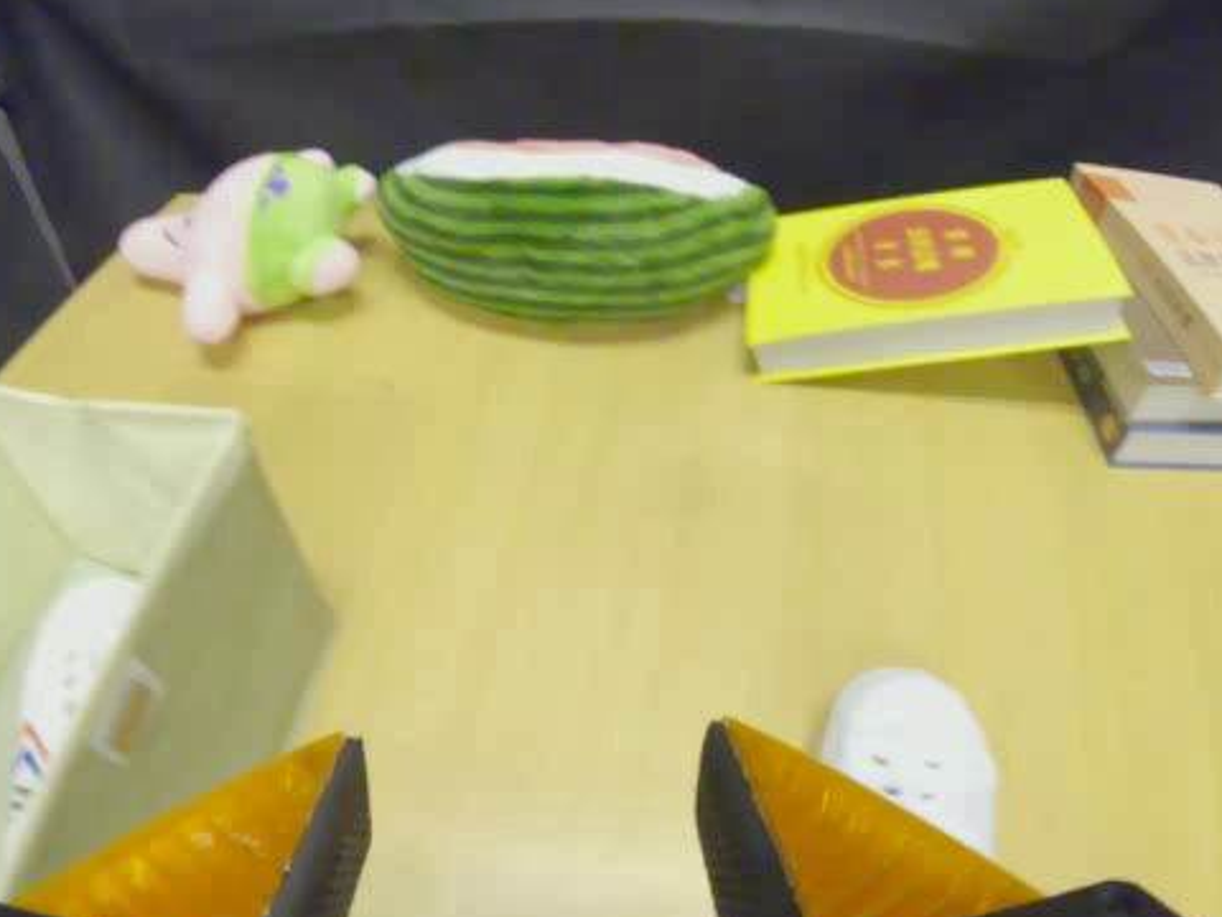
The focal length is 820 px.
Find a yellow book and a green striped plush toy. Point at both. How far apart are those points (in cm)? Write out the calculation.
Yellow book: at (955, 273), depth ~ 51.0 cm
Green striped plush toy: at (548, 230), depth ~ 53.6 cm
Difference across the image ~ 28.8 cm
Depth difference = 53.6 - 51.0 = 2.6 cm
Total distance = sqrt(difference across the image**2 + depth difference**2) = sqrt(28.8**2 + 2.6**2) = 28.9 cm
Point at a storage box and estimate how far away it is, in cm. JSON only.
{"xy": [26, 485], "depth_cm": 41.5}
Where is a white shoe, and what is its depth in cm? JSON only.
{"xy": [897, 739], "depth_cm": 31.1}
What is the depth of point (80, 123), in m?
0.815
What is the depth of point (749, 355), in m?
0.585
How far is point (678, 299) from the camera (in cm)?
56.6
